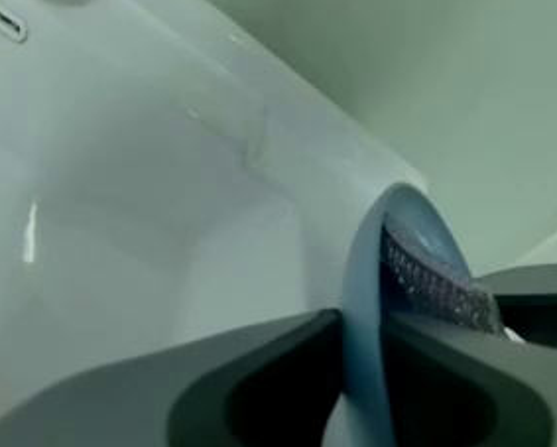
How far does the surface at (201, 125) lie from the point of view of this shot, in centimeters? Its depth is about 25.2 cm.
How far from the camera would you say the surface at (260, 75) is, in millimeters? I'd say 297 mm.
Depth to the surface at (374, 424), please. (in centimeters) Estimated at 9.4 cm.
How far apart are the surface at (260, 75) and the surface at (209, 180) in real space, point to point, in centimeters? Roughly 12.7 cm.
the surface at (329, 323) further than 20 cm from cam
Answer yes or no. no
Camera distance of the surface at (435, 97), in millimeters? It's roughly 433 mm from the lens.
